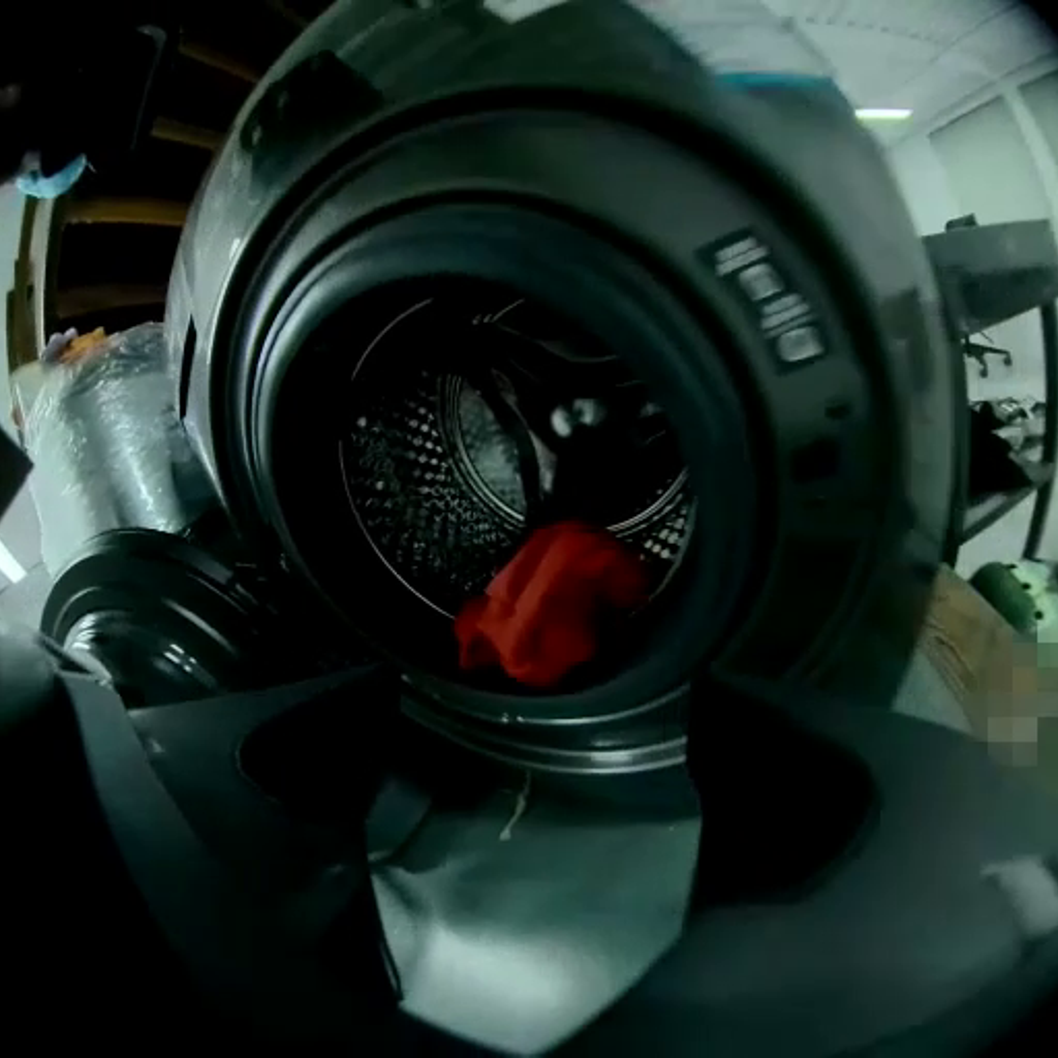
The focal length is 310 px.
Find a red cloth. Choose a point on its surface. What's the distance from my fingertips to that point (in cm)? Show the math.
Where the fingertips would meet: at (527, 665), depth ≈ 10.7 cm
Red cloth: at (534, 627), depth ≈ 23.1 cm
Forward = object depth − fingertip depth = 23.1 − 10.7 = 12.4 cm
Right of the fingertips ≈ -0.3 cm
Down from the fingertips ≈ 3.0 cm
Straight-line distance = √(forward² + right² + down²) = √(12.4² + (-0.3)² + 3.0²) = 12.8 cm
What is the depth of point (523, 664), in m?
0.23
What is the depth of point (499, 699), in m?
0.26
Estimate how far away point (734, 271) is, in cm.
7.8
